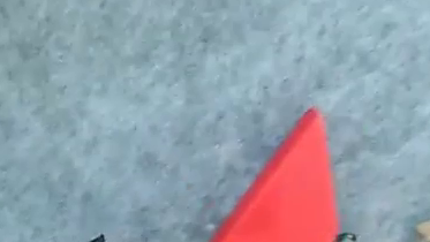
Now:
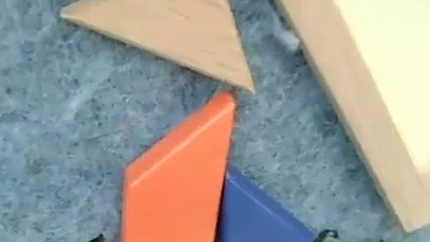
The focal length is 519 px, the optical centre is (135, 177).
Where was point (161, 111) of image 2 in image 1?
out of view
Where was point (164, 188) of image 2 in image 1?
out of view
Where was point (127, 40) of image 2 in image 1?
out of view
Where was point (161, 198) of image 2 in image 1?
out of view
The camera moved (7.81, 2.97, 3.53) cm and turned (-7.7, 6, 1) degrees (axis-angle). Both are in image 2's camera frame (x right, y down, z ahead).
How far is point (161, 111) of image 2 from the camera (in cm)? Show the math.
Same point in image 1: out of view, so can't triangulate
Depth by eye: about 13.2 cm
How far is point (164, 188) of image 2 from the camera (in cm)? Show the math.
Same point in image 1: out of view, so can't triangulate
Depth by eye: about 13.2 cm
